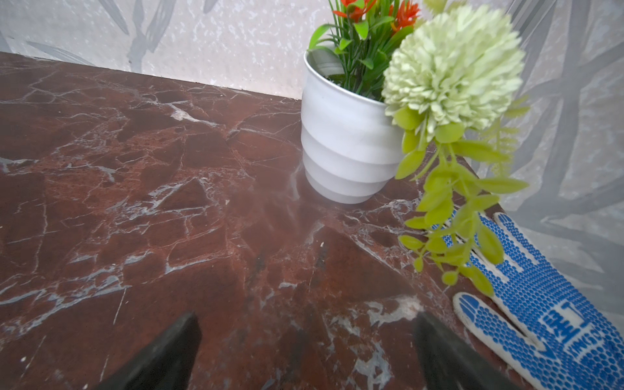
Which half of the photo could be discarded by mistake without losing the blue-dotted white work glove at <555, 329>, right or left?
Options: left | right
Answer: left
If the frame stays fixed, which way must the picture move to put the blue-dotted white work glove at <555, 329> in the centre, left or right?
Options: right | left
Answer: left
